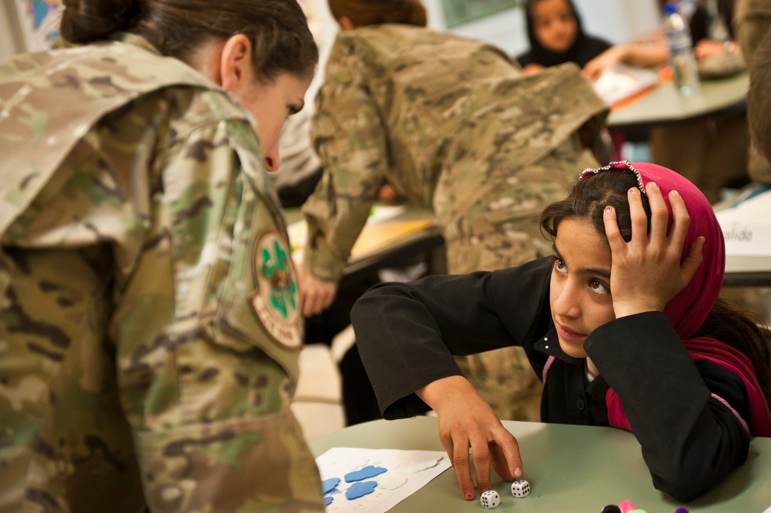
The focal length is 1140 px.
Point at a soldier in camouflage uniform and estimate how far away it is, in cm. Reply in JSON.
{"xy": [448, 159], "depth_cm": 182.2}
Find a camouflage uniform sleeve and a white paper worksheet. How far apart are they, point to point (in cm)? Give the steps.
Camouflage uniform sleeve: pixel (213, 340), depth ≈ 90.0 cm
White paper worksheet: pixel (387, 482), depth ≈ 115.8 cm
Offset across the image ≈ 21.3 cm
Depth offset = 115.8 − 90.0 = 25.8 cm
Distance = √(offset across the image² + depth offset²) = √(21.3² + 25.8²) = 33.5 cm
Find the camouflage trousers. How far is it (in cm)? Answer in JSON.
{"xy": [504, 249], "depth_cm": 175.7}
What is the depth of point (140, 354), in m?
0.904
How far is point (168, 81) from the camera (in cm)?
93.2
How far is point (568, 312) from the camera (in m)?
1.167
